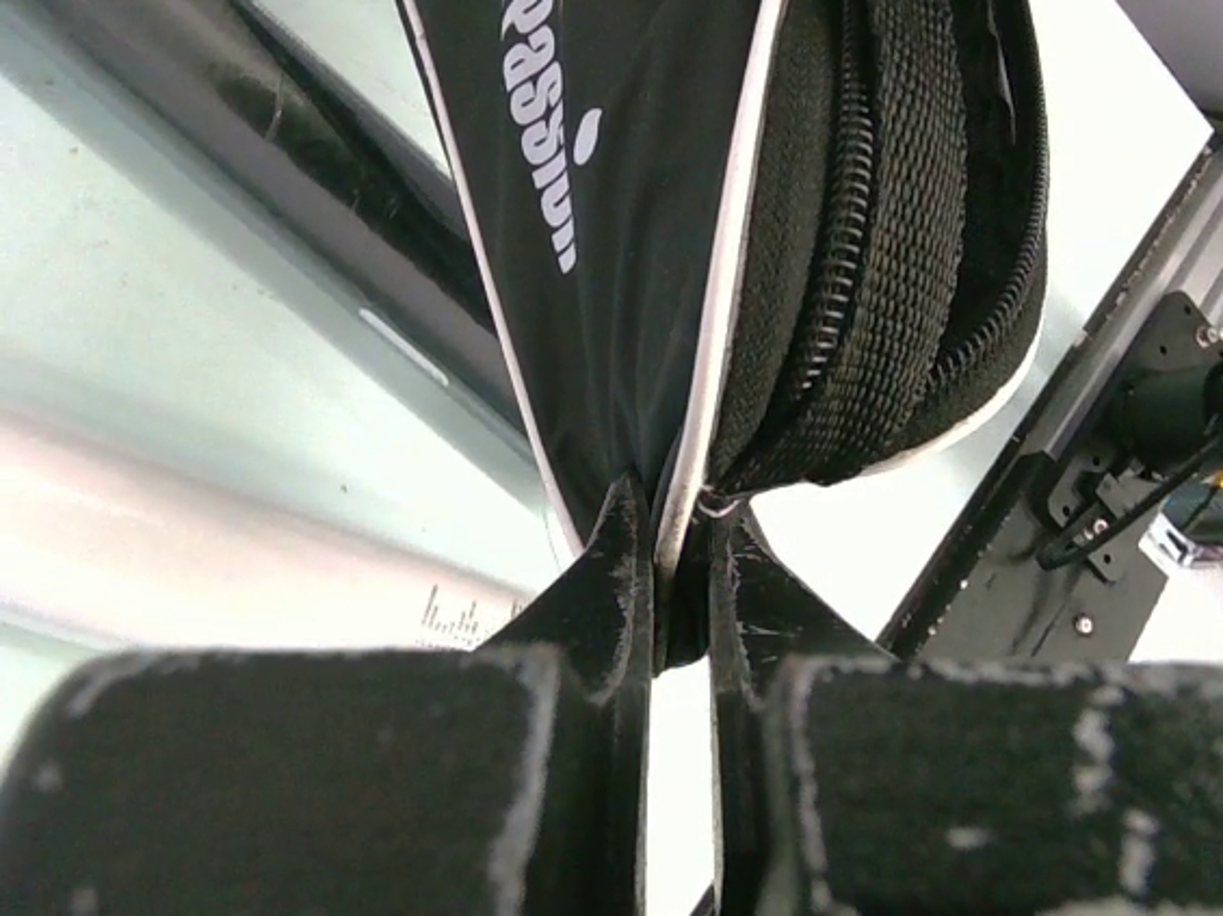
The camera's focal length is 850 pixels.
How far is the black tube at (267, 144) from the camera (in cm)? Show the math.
Actual size: about 5.6 cm
Edges: (234, 185), (328, 70)
Size in the image = sqrt((328 - 234)^2 + (185 - 70)^2) = 149 px
Depth = focal length * actual size / size in the image = 850 * 5.6 / 149 = 31.9 cm
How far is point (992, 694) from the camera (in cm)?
3.4
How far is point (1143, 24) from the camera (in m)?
0.660
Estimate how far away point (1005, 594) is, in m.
0.457
